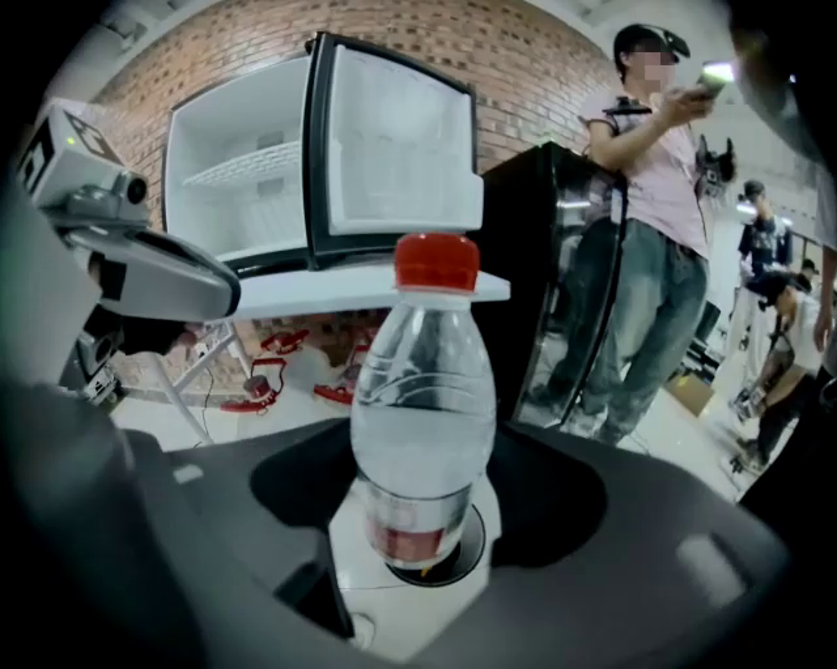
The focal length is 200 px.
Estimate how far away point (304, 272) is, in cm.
33.1
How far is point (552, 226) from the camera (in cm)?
38.0
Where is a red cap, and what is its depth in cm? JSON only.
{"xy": [428, 259], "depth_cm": 6.3}
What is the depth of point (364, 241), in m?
0.331
